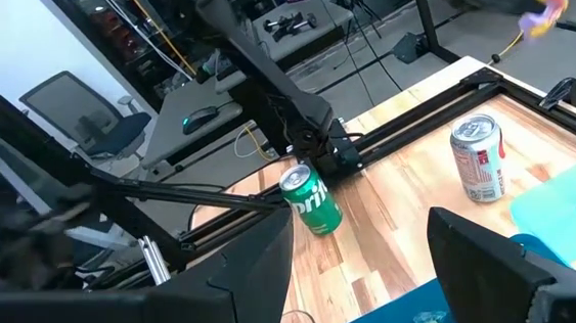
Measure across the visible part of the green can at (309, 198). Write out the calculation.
True size ≈ 12.7 cm
Edge pixels: (288, 169), (333, 229)
Size in the image = √((333 - 288)² + (229 - 169)²) = 75 px
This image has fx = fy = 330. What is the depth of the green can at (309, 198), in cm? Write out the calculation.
Distance from the camera = focal length × true size / size in the image = 330 × 12.7 / 75 = 55.9 cm
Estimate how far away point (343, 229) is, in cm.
57.1
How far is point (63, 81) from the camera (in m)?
2.79
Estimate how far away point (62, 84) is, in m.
2.79
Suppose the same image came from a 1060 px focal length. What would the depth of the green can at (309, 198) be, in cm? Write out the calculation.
Distance from the camera = focal length × true size / size in the image = 1060 × 12.7 / 75 = 179.5 cm
